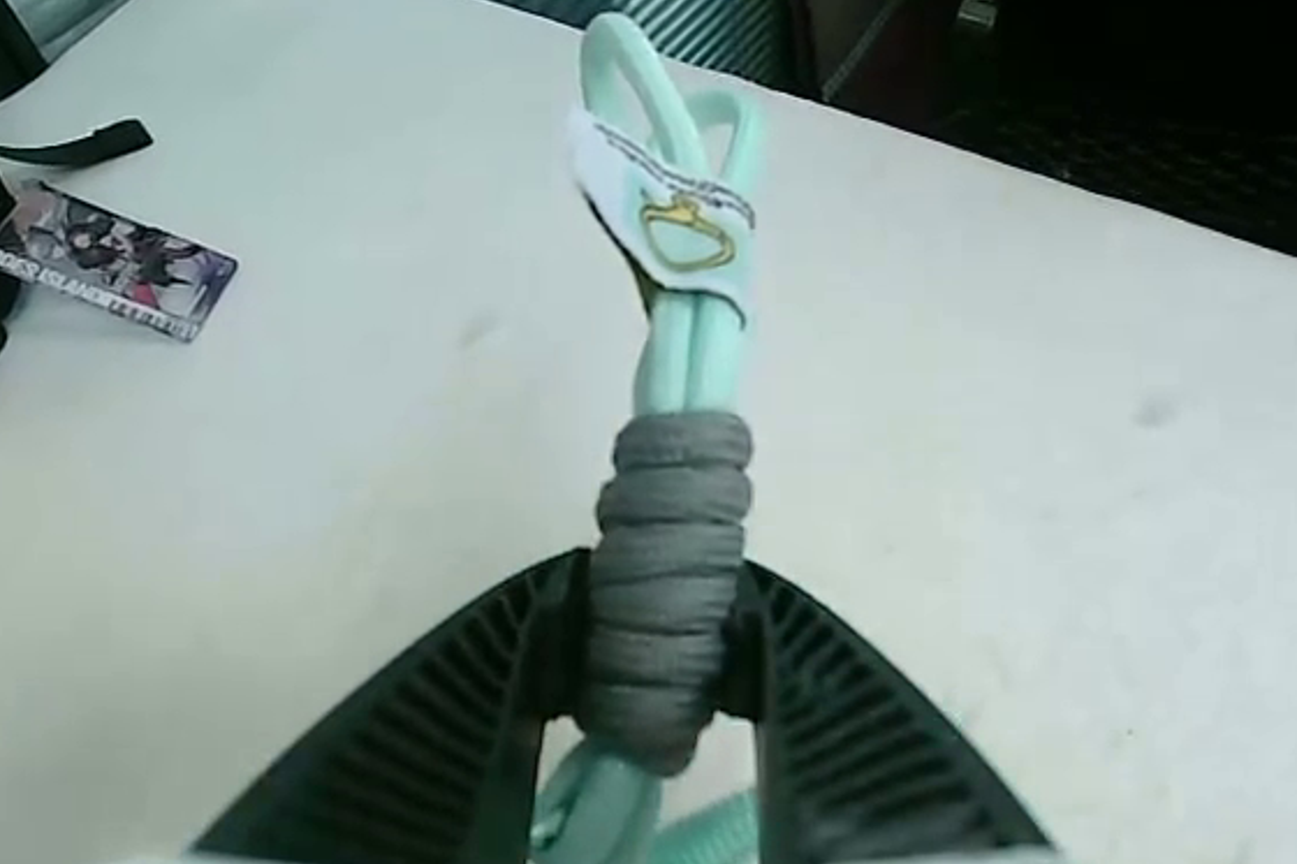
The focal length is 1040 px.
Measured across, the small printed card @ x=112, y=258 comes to 40mm.
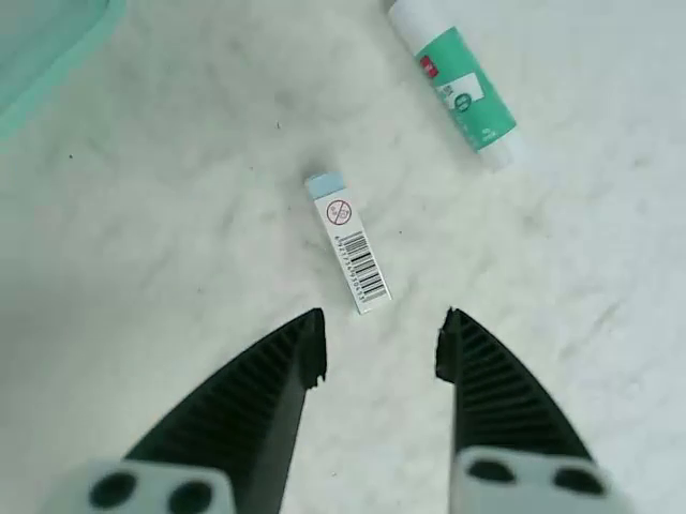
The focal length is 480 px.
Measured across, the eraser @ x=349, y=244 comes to 15mm.
